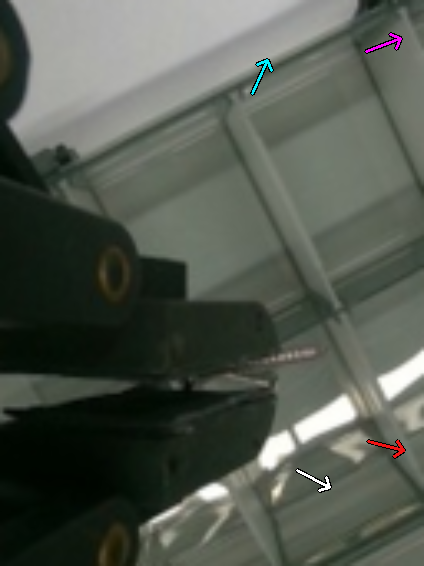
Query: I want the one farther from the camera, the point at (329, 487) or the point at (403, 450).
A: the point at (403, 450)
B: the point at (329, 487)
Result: B
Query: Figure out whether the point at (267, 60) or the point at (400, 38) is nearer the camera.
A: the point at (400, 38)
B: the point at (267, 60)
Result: A
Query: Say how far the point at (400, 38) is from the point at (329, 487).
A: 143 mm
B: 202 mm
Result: A
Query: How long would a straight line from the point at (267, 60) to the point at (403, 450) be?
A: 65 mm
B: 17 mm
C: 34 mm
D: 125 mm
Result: D
